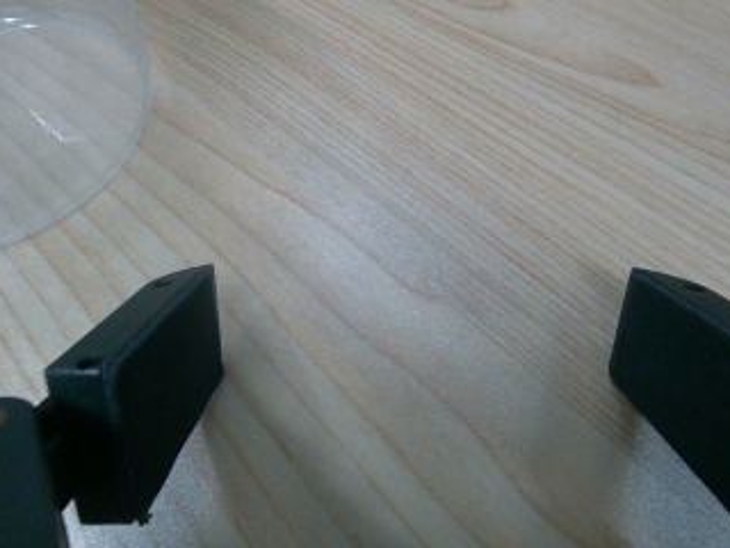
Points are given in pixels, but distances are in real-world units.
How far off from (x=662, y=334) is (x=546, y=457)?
0.032 metres

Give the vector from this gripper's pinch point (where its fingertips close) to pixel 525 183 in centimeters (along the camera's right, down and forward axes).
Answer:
(3.1, -3.1, 1.0)

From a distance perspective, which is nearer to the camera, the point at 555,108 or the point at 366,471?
the point at 366,471

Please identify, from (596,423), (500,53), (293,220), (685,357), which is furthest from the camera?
(500,53)

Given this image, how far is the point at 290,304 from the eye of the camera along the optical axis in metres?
0.108

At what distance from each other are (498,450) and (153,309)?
2.62 inches

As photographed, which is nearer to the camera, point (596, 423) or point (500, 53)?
point (596, 423)

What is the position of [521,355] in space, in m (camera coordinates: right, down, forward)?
(0.032, 0.017, 0.102)

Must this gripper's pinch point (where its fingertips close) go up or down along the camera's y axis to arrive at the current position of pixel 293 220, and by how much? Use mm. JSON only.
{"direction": "up", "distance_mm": 21}

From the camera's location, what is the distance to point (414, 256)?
113mm

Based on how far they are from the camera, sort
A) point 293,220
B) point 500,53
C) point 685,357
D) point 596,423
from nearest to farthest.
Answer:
1. point 685,357
2. point 596,423
3. point 293,220
4. point 500,53

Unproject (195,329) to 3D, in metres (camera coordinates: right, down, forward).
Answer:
(-0.026, 0.009, 0.077)

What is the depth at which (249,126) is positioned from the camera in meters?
0.132

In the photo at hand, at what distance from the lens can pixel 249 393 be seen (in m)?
0.099

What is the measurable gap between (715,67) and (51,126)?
0.185 meters

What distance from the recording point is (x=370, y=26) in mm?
150

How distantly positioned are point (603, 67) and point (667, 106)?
0.82 inches

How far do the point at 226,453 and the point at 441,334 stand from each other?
4.9cm

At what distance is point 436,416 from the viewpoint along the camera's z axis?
0.317 feet

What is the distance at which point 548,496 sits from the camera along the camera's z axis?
90 millimetres

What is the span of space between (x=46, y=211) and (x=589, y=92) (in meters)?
0.145

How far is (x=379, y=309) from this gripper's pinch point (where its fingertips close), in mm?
8

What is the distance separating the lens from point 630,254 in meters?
0.113

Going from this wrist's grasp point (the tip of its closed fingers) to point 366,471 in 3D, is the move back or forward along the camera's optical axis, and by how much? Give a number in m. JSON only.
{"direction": "back", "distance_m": 0.020}

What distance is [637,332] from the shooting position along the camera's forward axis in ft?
0.271

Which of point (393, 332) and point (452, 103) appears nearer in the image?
point (393, 332)

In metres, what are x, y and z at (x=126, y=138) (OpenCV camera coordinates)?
(-0.063, -0.036, 0.130)
